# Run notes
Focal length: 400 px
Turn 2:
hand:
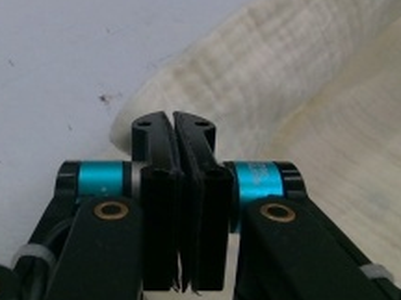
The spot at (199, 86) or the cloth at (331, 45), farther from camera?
The cloth at (331, 45).
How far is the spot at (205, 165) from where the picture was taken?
0.085m.
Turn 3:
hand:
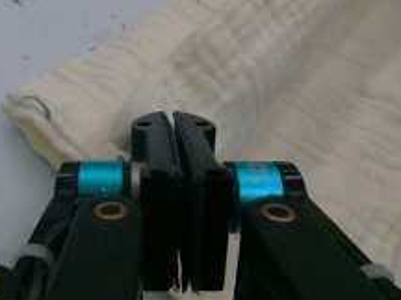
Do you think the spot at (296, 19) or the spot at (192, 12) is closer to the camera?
The spot at (296, 19).
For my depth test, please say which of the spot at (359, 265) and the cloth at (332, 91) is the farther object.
The cloth at (332, 91).
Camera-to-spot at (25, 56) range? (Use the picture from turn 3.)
0.180m.
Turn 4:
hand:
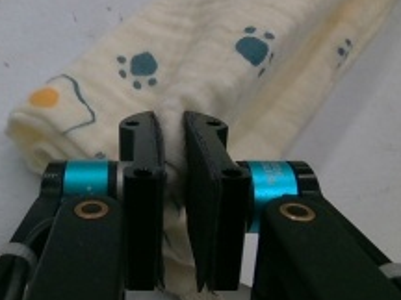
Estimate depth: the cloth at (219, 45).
0.148m.
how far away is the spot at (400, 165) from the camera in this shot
0.176m.
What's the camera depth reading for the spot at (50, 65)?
0.153m.
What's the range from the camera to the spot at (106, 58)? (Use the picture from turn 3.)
0.186m.
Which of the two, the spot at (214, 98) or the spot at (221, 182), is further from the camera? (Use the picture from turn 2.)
The spot at (214, 98).
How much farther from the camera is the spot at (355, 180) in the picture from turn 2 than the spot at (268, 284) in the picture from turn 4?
0.154m.
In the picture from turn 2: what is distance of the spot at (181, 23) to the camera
0.270m.
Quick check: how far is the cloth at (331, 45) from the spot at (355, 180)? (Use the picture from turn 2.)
0.072m.
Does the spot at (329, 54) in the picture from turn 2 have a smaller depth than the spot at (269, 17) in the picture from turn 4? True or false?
False.
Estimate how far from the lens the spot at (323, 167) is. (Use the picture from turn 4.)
0.165m.
